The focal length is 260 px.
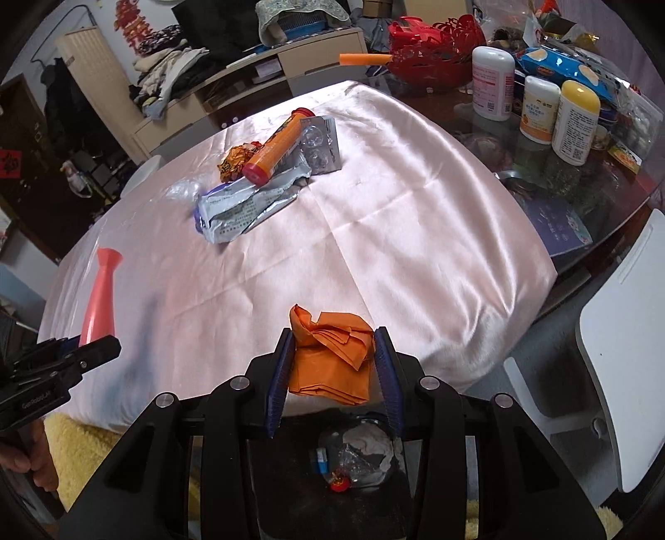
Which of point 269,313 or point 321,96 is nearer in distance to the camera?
point 269,313

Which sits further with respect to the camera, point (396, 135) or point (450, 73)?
point (450, 73)

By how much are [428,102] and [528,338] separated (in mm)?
524

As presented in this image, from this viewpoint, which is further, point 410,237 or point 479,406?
point 410,237

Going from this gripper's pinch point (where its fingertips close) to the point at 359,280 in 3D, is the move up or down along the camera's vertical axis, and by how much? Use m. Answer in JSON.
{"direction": "up", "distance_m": 0.032}

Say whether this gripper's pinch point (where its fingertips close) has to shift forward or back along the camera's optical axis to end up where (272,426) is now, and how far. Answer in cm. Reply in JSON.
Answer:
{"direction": "back", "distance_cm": 6.5}

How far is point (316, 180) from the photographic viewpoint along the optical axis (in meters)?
0.257

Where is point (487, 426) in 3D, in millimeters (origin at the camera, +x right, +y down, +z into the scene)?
(48, 47, 57)

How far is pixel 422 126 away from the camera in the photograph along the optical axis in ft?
0.782

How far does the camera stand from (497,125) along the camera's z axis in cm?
25.7

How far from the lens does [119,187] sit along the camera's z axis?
1.533 m

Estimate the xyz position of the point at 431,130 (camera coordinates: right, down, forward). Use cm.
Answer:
(10.7, -15.3, 22.8)

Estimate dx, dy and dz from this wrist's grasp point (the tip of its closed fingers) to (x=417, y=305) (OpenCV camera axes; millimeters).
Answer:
(54, -16, 28)

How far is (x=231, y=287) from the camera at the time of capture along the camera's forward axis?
209 millimetres

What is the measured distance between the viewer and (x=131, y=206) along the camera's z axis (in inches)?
16.29

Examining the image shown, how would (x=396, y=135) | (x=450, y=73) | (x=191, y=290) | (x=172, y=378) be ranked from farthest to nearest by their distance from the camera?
(x=450, y=73) → (x=396, y=135) → (x=191, y=290) → (x=172, y=378)

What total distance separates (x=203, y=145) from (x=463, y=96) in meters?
0.516

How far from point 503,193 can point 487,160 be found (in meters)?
0.248

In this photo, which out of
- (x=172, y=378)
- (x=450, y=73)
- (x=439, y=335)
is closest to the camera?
(x=439, y=335)

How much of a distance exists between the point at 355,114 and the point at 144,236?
0.370 metres

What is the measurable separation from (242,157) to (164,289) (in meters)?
0.172

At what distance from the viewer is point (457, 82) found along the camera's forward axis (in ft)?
0.999

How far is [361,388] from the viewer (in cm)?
10.0

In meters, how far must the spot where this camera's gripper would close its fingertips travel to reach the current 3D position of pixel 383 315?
0.047

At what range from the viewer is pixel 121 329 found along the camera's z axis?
0.742 ft

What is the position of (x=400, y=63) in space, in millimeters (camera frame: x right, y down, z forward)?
(114, -346, 303)

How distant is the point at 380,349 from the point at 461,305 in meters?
0.081
